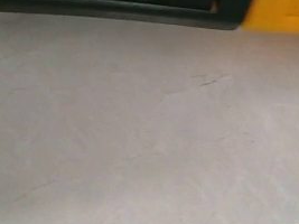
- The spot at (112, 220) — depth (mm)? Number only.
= 186
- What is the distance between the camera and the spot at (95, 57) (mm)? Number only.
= 198
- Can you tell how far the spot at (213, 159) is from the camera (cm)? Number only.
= 20.7
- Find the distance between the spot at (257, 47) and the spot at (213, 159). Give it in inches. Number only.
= 2.5
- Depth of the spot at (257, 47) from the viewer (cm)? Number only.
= 22.8
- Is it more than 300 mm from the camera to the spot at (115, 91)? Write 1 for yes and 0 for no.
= 0
